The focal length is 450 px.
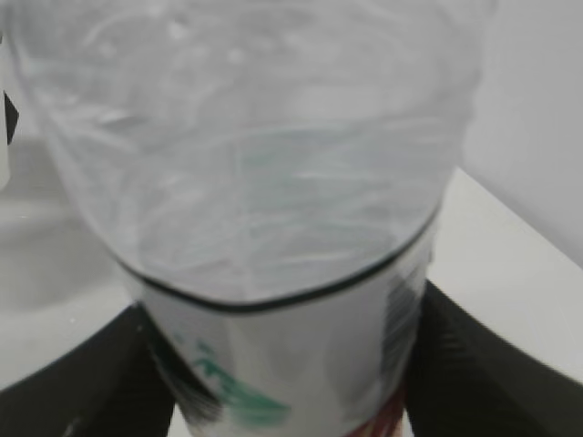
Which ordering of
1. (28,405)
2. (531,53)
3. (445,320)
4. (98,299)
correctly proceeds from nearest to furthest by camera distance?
(28,405) < (445,320) < (98,299) < (531,53)

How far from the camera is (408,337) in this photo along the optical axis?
10.2cm

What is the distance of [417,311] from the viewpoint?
9.6cm

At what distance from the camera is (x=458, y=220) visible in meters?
0.38

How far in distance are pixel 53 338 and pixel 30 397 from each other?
0.18 metres

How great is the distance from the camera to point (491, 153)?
0.41 meters

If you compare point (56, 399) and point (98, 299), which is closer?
point (56, 399)

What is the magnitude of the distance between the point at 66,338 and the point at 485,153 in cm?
36.9

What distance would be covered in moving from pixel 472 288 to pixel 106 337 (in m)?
0.28

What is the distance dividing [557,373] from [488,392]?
15mm

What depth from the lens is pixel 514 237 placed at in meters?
0.37

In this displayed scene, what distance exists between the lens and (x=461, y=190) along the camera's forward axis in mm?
412

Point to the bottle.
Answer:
(274, 182)

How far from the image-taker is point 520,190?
0.40 metres

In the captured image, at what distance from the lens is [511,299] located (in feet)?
1.03

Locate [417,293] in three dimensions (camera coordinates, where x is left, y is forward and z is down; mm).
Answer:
(-28, 101, 21)

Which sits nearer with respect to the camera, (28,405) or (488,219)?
(28,405)

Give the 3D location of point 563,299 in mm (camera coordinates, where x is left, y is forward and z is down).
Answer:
(-194, 324, 70)
